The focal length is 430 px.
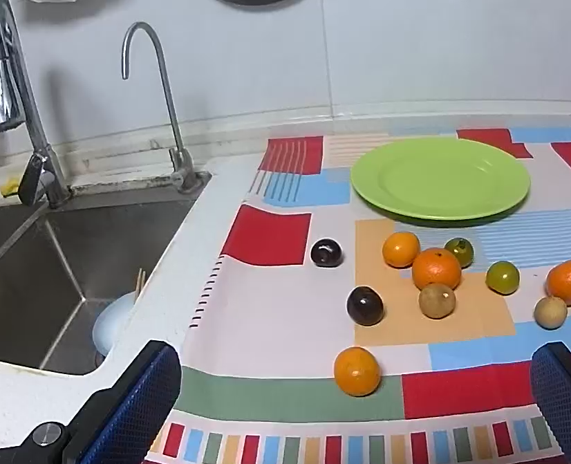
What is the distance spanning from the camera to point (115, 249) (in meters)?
0.67

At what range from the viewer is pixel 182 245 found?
471 millimetres

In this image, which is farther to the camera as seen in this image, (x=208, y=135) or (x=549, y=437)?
(x=208, y=135)

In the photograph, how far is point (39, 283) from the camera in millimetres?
644

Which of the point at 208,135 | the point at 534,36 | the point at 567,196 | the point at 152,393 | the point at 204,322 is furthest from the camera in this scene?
the point at 208,135

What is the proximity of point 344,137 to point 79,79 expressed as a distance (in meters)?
0.47

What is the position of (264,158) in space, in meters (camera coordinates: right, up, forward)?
(-0.031, 0.104, 0.600)

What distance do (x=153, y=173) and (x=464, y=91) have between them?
1.676 ft

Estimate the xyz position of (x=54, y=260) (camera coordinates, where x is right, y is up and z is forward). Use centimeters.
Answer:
(-41.9, -5.1, 68.3)

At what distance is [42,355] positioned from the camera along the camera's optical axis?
621mm

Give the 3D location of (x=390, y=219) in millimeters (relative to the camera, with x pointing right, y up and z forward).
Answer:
(112, 13, 445)

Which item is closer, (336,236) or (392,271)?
(392,271)

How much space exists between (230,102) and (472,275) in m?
0.46

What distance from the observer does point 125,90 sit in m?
0.66

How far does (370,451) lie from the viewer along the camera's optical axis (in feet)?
0.76

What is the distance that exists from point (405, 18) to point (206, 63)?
0.31m

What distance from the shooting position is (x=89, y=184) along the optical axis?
0.70 m

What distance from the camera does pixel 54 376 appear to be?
1.052 feet

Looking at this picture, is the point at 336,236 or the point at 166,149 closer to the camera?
the point at 336,236

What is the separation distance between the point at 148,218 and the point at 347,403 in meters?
0.46

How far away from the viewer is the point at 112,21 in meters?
0.59

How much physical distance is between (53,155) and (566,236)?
759 millimetres

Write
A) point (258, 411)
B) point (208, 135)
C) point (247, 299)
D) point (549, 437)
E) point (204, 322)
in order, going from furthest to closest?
point (208, 135) → point (247, 299) → point (204, 322) → point (258, 411) → point (549, 437)
